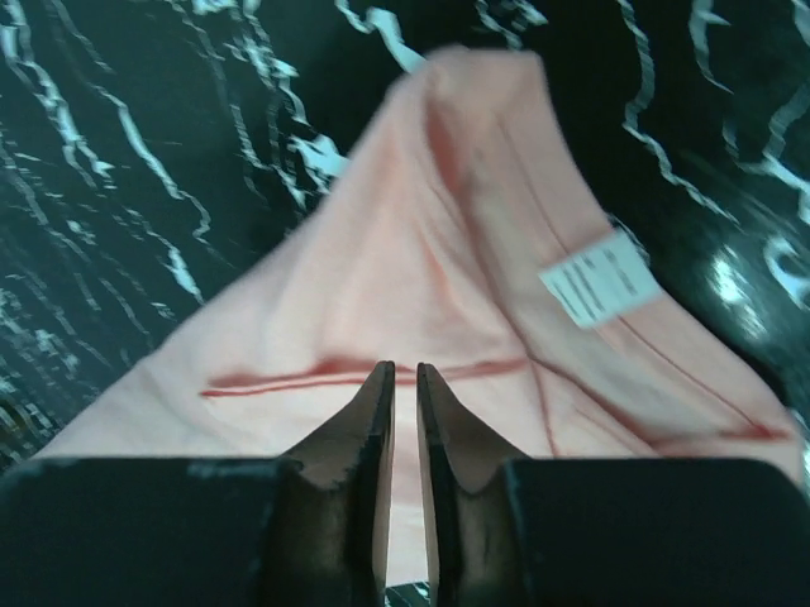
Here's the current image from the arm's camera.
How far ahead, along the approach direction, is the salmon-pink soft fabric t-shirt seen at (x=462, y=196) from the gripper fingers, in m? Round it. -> 0.07 metres.
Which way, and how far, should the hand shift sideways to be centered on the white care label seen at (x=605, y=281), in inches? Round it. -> 3 inches right, approximately.
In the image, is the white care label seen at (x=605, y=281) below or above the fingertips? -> The white care label seen at (x=605, y=281) appears above the fingertips in the image.
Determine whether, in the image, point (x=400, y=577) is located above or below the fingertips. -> Point (x=400, y=577) appears below the fingertips in the image.
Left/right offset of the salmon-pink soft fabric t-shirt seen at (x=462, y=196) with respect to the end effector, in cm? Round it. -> For the salmon-pink soft fabric t-shirt seen at (x=462, y=196): 2 centimetres right.
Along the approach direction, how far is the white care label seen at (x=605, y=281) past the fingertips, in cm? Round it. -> Around 4 centimetres to go.
